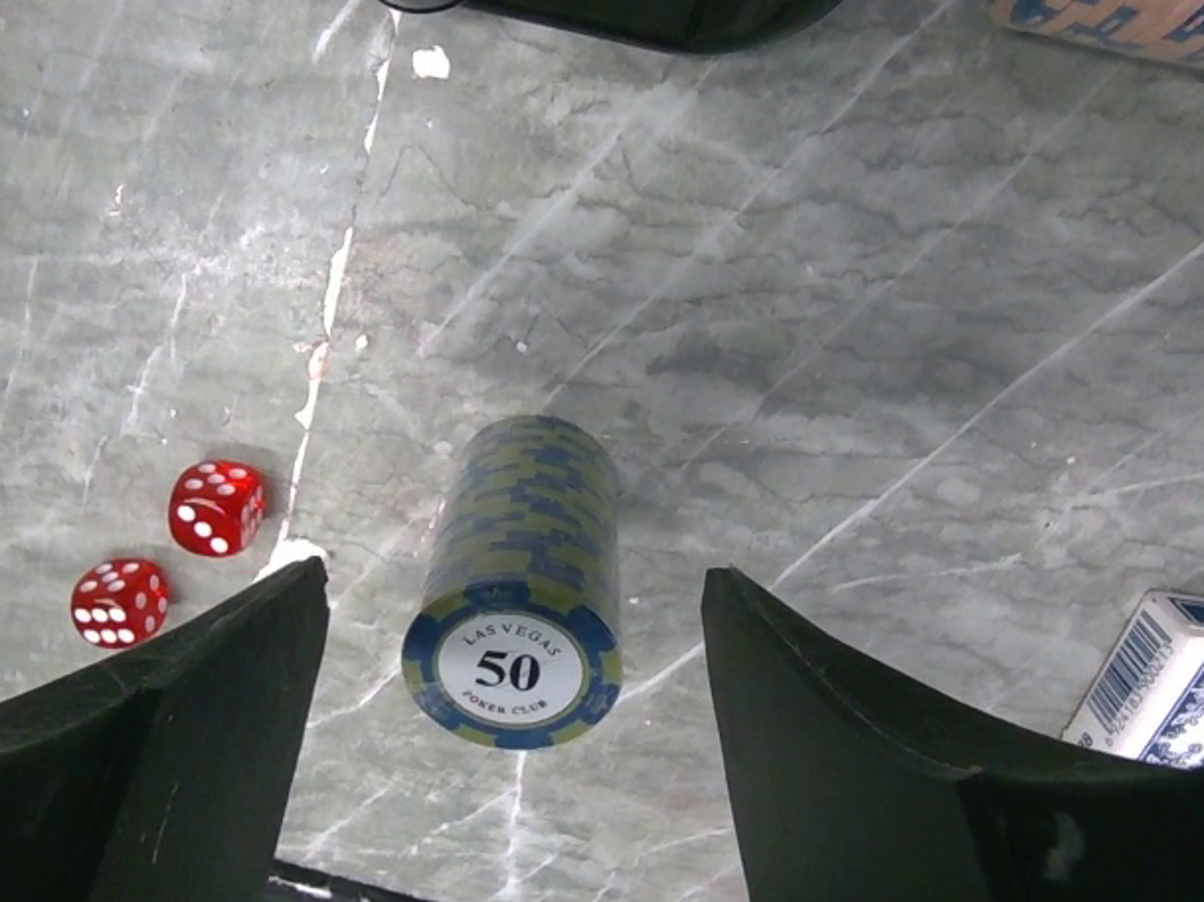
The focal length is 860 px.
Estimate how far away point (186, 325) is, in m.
0.196
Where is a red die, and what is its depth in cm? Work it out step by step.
Location: (216, 505)
Opposite edges: (216, 459), (216, 556)
Size in pixels = 556 - 459 = 97 px
True size ≈ 2.4 cm
Depth = focal length * true size / size in pixels = 860 * 2.4 / 97 = 21.3 cm
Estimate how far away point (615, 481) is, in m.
0.208
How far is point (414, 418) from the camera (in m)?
0.204
